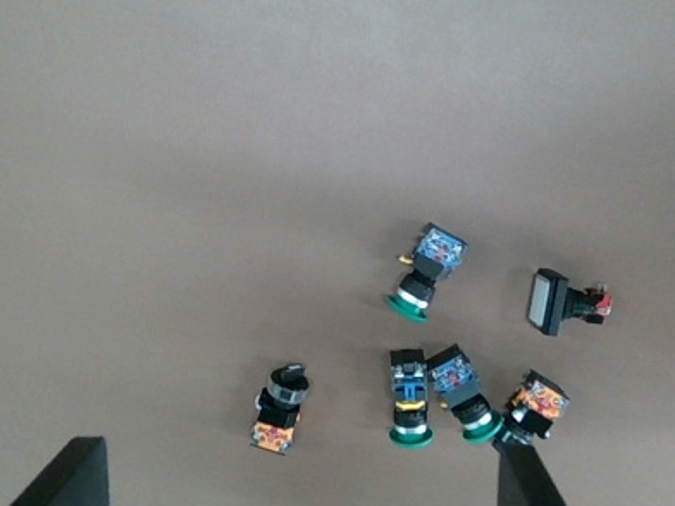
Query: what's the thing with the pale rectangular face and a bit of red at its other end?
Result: a rectangular push button
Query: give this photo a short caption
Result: panel switches scattered on a plain surface
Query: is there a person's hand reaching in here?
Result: no, there's no hand in view.
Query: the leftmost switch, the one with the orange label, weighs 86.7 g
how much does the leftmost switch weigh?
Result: 86.7 g
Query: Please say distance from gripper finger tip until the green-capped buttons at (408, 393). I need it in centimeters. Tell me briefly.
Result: It measures 40.9 cm.
